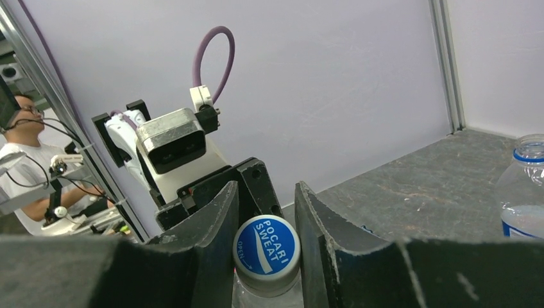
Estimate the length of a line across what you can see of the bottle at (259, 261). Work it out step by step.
Real span ≈ 2.6 cm
Endpoints: (235, 261), (299, 261)
Span in the image = 299 - 235 = 64 px
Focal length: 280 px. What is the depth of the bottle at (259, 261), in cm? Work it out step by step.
Depth = focal length · real span / span in the image = 280 · 2.6 / 64 = 11.4 cm
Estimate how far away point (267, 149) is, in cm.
80.8
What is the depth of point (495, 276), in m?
0.032
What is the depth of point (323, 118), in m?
0.806
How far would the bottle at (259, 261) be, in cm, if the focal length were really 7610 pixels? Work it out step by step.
Depth = focal length · real span / span in the image = 7610 · 2.6 / 64 = 309.2 cm
